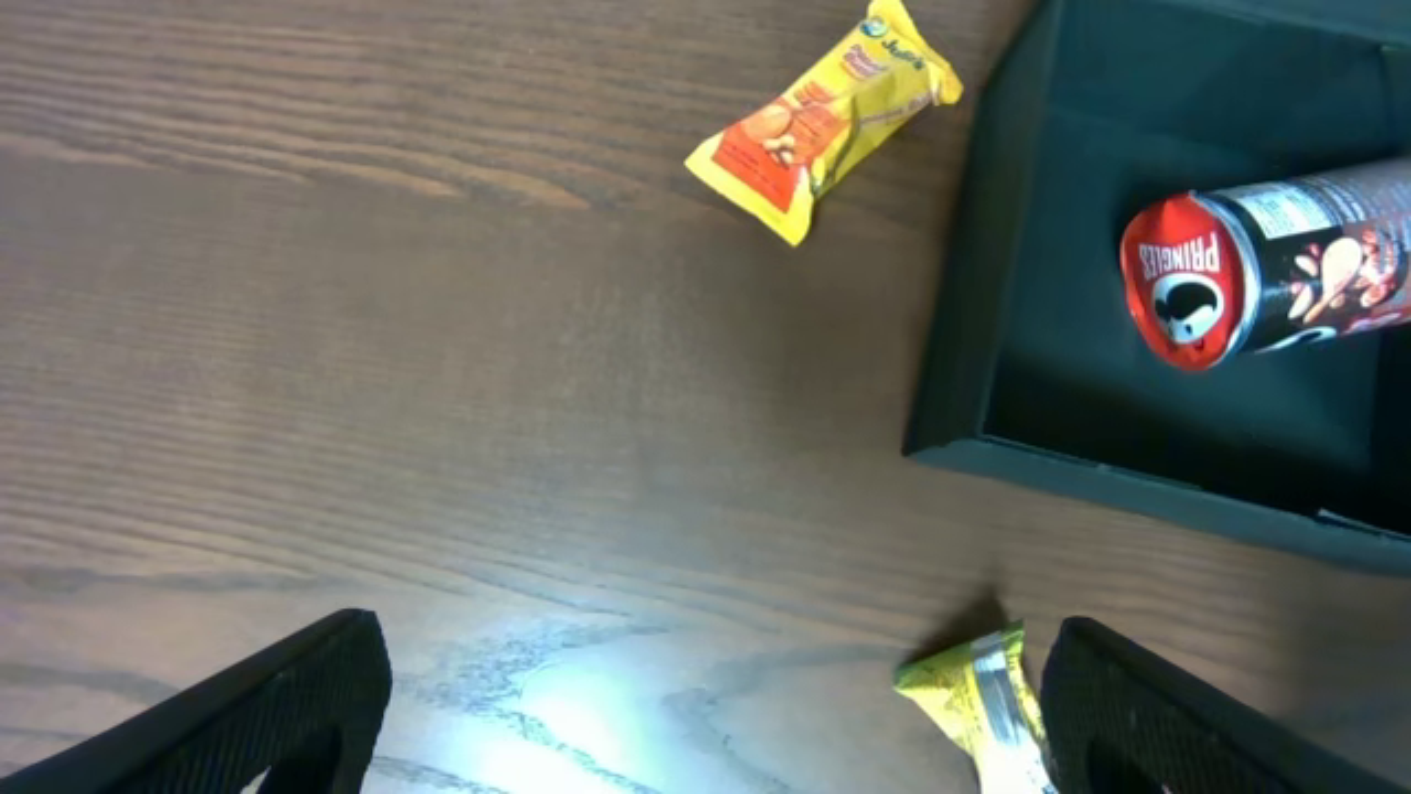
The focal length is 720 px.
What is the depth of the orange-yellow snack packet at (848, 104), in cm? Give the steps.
True size ≈ 11.0 cm
Opposite edges: (738, 204), (923, 37)
Apparent size = √((923 - 738)² + (204 - 37)²) = 249 px
Distance from the camera = focal length × true size / apparent size = 720 × 11.0 / 249 = 31.8 cm
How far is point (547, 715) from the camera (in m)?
0.299
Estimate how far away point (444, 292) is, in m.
0.329
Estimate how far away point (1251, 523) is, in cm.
26.3
